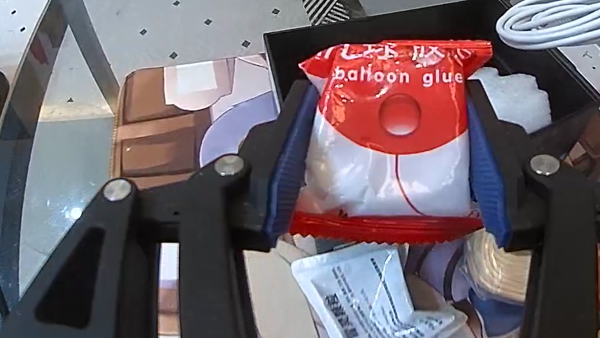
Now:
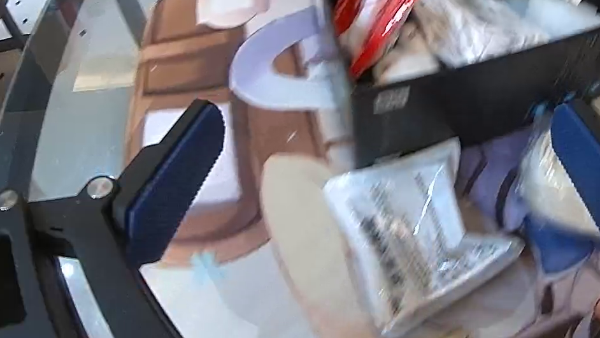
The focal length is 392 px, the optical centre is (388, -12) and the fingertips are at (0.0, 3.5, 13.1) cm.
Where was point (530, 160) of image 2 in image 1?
[473, 243]
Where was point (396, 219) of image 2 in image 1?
[355, 296]
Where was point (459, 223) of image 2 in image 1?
[409, 300]
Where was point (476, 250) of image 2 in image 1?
[426, 322]
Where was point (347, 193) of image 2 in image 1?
[312, 273]
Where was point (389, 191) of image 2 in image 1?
[348, 272]
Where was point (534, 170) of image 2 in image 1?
[477, 252]
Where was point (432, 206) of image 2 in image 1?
[386, 285]
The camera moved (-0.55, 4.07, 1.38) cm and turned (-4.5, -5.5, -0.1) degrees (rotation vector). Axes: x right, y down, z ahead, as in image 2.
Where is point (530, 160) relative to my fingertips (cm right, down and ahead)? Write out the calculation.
Same point in image 1: (473, 243)
Lens distortion: too large to triangulate
Estimated depth ≈ 16.2 cm
Right of the camera ≈ 6.6 cm
Down from the camera ≈ 8.0 cm
From the fingertips = (right, down, depth) − fingertips = (6.6, 8.0, 16.2) − (0.0, 3.5, 13.1) = (6.6, 4.5, 3.1) cm
Between the fingers? no
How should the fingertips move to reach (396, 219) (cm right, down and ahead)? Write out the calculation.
Same point in image 1: (355, 296)
Lens distortion: too large to triangulate
Estimated depth ≈ 15.3 cm
Right of the camera ≈ 0.3 cm
Down from the camera ≈ 10.3 cm
From the fingertips = (right, down, depth) − fingertips = (0.3, 10.3, 15.3) − (0.0, 3.5, 13.1) = (0.3, 6.8, 2.2) cm
Between the fingers? no
